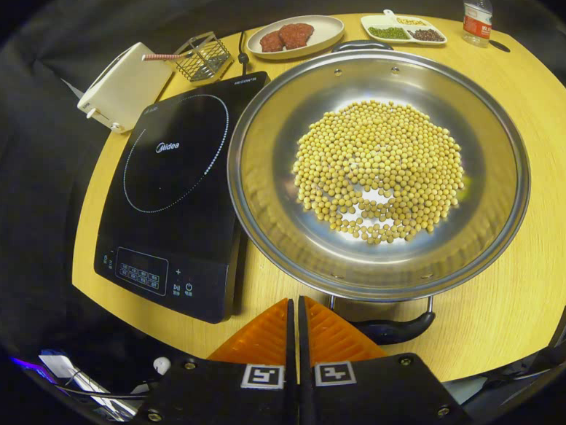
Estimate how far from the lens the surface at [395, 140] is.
208mm or so.
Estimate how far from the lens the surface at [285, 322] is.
111mm or so.
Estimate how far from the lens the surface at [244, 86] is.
275mm or so.
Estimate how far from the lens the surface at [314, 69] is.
213mm or so.
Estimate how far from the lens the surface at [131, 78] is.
339mm or so.
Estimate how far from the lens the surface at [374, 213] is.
200mm or so.
